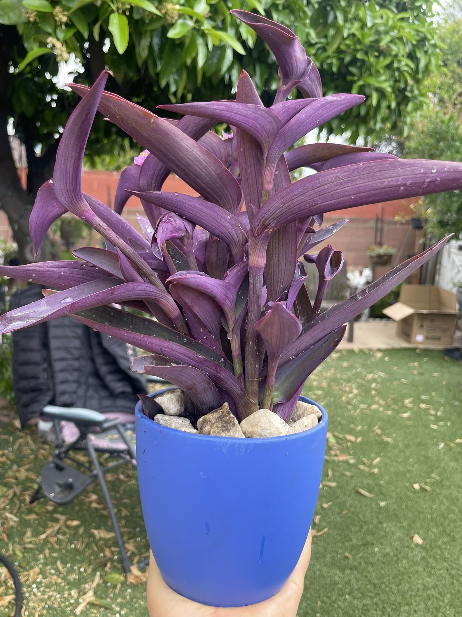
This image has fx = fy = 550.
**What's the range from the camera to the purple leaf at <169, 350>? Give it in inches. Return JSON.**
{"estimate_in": 15.0}

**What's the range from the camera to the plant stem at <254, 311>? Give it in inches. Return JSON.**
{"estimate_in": 15.4}

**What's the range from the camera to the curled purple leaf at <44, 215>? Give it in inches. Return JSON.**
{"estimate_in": 15.1}

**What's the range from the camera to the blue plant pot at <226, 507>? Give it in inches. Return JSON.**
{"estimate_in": 14.7}

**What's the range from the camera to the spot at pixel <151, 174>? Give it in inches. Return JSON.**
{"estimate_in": 16.1}

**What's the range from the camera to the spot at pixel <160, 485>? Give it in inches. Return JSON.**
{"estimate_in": 15.5}

